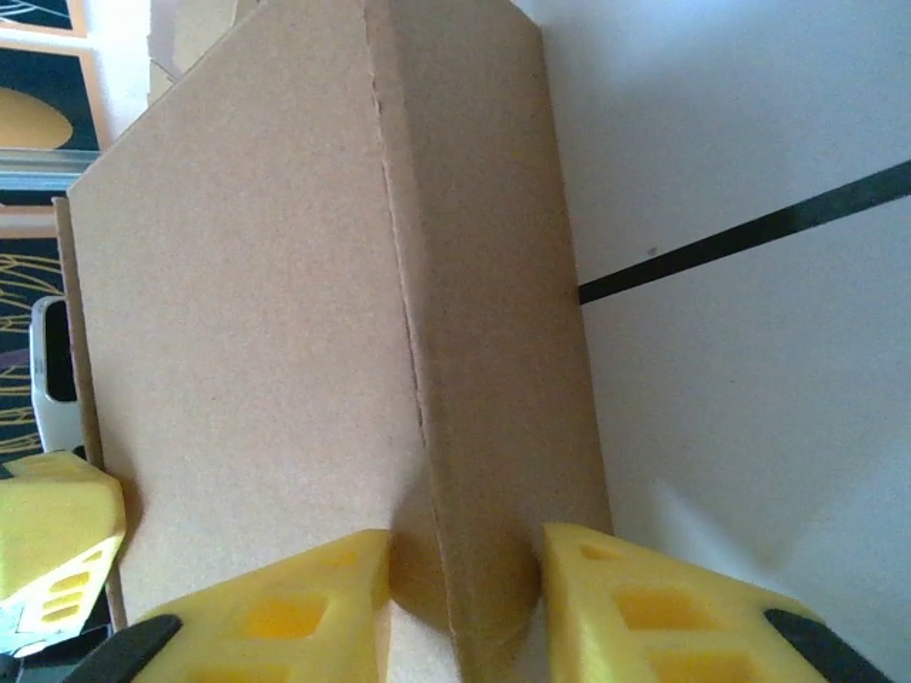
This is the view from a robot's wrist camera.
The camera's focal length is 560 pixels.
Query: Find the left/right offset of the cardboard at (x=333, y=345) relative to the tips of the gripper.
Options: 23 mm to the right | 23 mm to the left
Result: 23 mm to the left
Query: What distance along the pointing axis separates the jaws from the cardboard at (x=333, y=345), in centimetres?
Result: 2.0 cm.
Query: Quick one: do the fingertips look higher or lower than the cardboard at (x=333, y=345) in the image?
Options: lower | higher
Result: lower
